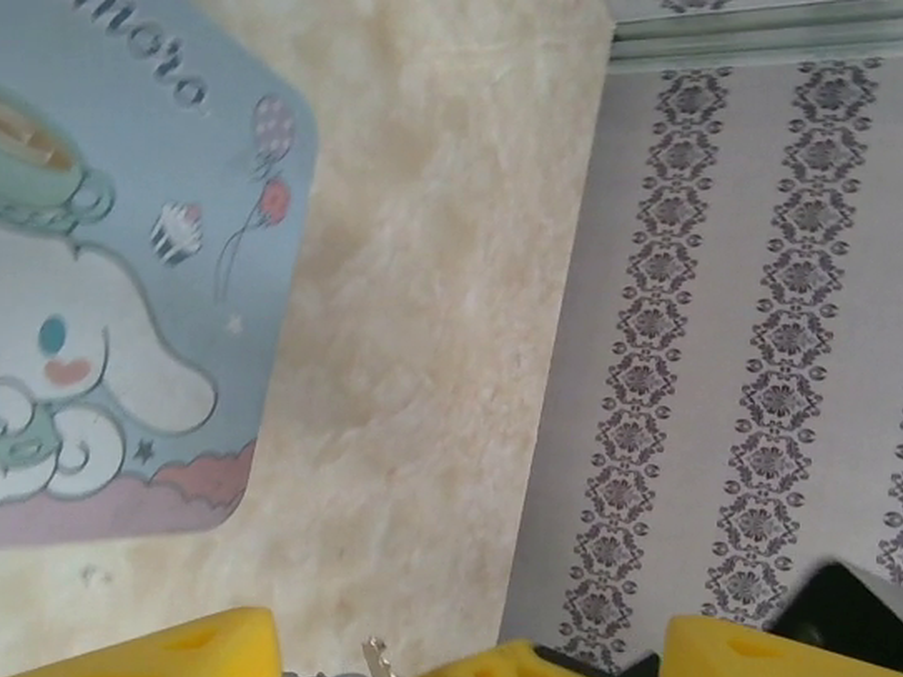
How far is the pastel-blue cartoon tin box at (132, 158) from the end of the gripper fingers?
12.8 cm from the fingertips.
